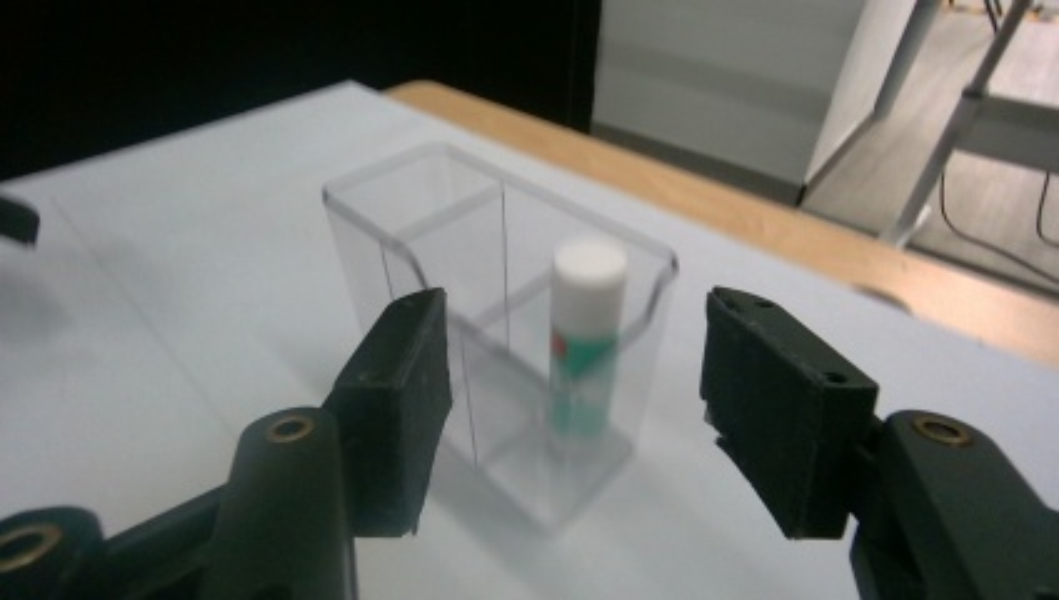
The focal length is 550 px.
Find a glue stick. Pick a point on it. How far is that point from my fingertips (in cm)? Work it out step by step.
Where the fingertips would meet: pixel (571, 331), depth ≈ 11.2 cm
Glue stick: pixel (590, 266), depth ≈ 18.0 cm
Ahead = object depth − fingertip depth = 18.0 − 11.2 = 6.8 cm
Right of the fingertips ≈ 1.2 cm
Down from the fingertips ≈ -1.7 cm
Distance = √(ahead² + right² + down²) = √(6.8² + 1.2² + (-1.7)²) = 7.1 cm
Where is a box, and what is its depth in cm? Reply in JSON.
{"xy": [445, 223], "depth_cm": 21.2}
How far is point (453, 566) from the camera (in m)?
0.20
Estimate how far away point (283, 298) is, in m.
0.32
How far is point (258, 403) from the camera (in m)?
0.26
